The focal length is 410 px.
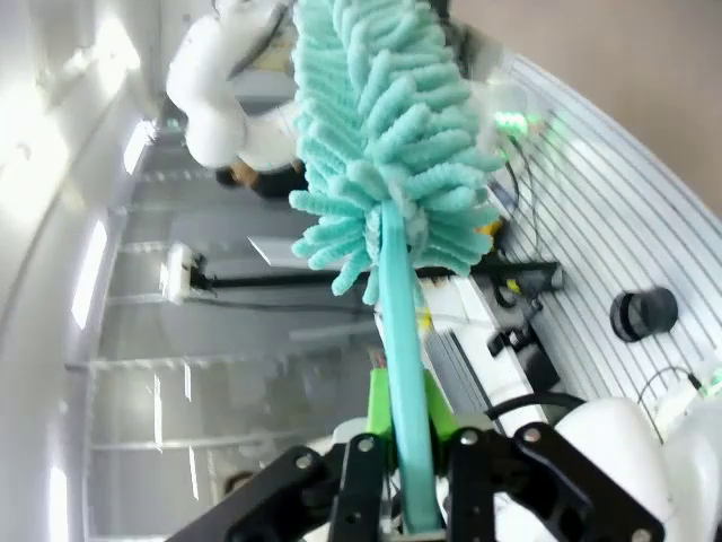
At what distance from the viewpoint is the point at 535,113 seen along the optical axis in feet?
2.498

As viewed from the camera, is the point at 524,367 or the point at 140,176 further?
the point at 140,176

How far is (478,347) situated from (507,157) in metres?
0.433

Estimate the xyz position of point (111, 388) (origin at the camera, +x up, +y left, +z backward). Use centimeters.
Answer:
(-76.7, 172.3, -252.5)

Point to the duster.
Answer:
(389, 147)

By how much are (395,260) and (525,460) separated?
0.073 m

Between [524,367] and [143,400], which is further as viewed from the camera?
[143,400]

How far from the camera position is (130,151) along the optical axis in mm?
3851

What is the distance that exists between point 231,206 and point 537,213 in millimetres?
3737

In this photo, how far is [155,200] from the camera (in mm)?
3876

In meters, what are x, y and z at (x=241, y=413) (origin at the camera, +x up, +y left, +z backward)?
(-0.936, 0.780, -2.742)

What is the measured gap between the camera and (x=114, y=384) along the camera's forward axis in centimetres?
255.9

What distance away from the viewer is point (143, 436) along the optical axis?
7.906ft

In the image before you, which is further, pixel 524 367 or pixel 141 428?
pixel 141 428

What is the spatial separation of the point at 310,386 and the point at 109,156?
2807 mm

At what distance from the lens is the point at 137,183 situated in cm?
393.5

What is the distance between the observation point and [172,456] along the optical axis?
2.394 metres

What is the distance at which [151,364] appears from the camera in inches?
108.82
